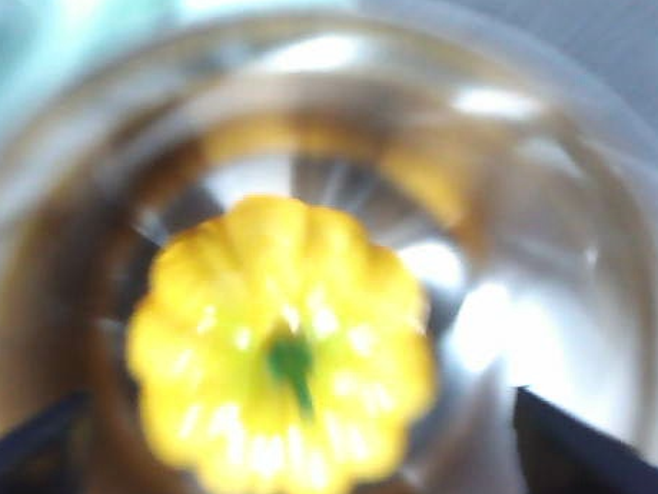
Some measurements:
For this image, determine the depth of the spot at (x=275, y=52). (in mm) 174mm
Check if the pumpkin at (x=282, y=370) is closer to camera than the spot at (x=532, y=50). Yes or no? Yes
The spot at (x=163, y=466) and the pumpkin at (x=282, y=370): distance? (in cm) 7.9cm
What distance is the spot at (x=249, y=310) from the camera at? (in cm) 15.0cm
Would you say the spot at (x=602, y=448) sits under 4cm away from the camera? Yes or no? No
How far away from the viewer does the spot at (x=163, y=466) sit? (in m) 0.206m
